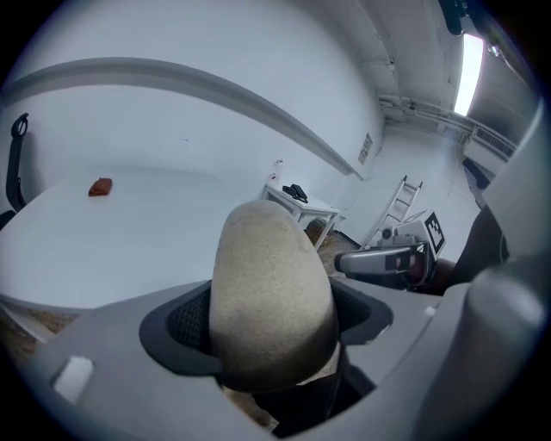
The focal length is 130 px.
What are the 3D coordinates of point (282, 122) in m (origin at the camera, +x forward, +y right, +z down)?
(1.097, 0.077, -0.955)

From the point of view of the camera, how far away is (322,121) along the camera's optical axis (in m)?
1.16

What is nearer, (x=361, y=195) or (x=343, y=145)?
(x=343, y=145)

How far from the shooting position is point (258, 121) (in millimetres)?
980

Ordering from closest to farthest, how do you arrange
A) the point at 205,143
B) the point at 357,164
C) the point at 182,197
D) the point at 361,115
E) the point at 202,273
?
the point at 202,273
the point at 182,197
the point at 205,143
the point at 361,115
the point at 357,164

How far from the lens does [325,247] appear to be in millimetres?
2102

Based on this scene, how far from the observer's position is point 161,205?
377 millimetres

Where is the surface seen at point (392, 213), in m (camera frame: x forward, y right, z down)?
(2.073, 2.335, -0.139)

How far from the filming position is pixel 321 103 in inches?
40.92

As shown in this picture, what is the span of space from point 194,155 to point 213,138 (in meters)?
0.21

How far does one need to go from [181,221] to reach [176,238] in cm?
8.5

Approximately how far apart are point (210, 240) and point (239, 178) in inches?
38.57

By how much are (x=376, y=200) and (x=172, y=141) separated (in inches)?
129.96

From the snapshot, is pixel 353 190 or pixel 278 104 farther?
pixel 353 190

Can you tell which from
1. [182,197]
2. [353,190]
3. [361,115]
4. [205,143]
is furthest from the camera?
[353,190]

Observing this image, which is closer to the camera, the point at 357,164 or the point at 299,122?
the point at 299,122

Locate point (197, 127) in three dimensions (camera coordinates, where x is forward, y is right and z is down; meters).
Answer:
(0.764, -0.578, -0.698)

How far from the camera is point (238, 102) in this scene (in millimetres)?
808

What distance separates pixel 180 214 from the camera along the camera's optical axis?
0.38m

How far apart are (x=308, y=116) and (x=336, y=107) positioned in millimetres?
493

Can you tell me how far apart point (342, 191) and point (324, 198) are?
53.8 centimetres

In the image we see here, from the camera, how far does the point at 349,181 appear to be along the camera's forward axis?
89.37 inches

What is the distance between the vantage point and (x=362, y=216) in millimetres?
2541
